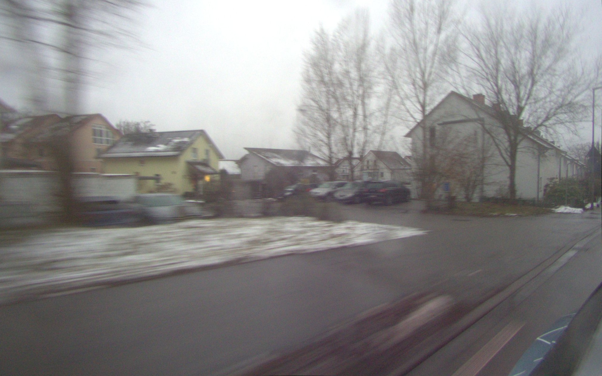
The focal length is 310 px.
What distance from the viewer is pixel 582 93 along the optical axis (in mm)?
17120

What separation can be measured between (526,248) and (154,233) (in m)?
8.55

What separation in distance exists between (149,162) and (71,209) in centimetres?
3011

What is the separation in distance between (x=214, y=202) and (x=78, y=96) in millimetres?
6784

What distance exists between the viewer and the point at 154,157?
117 ft

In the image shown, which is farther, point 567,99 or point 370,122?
point 370,122

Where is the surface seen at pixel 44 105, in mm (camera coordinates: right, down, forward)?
(-6358, -1925, 7834)

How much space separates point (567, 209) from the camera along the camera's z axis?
60.3 feet

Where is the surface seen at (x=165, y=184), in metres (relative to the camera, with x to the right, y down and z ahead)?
(-14.92, 0.00, 35.39)

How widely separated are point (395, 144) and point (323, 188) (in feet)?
21.6

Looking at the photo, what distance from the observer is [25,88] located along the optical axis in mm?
7542

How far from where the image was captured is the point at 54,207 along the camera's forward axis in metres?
6.72

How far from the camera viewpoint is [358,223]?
10897mm

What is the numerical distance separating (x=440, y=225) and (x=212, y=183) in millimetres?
8596

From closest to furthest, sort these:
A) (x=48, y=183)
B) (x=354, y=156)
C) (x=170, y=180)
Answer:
(x=48, y=183) → (x=354, y=156) → (x=170, y=180)

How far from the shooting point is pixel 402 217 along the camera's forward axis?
14336 mm

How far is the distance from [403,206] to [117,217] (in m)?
15.8

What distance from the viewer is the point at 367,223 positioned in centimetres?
1108

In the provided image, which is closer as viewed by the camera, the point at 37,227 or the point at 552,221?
the point at 37,227

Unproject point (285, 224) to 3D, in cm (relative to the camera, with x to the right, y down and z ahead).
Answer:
(-34, 111, 902)

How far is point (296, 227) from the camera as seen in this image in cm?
881

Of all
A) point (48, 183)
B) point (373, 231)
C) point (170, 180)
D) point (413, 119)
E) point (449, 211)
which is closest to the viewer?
point (48, 183)

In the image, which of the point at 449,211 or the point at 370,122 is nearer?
the point at 449,211
